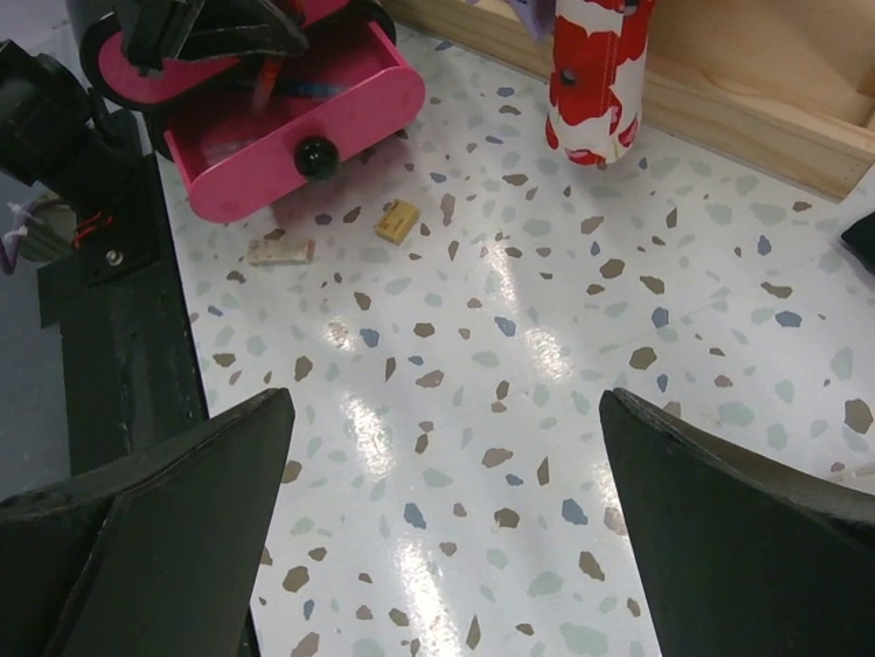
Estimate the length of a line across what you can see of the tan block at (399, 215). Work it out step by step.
True size ≈ 3.6 cm
Opposite edges: (385, 240), (407, 202)
Size in the image = √((407 - 385)² + (240 - 202)²) = 44 px
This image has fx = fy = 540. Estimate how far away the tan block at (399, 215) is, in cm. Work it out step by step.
Distance from the camera = focal length × true size / size in the image = 540 × 3.6 / 44 = 44.2 cm
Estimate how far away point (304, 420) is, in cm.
39.4
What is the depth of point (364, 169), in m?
0.47
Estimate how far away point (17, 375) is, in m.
0.45
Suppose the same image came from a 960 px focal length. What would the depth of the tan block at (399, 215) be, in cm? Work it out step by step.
Distance from the camera = focal length × true size / size in the image = 960 × 3.6 / 44 = 78.5 cm
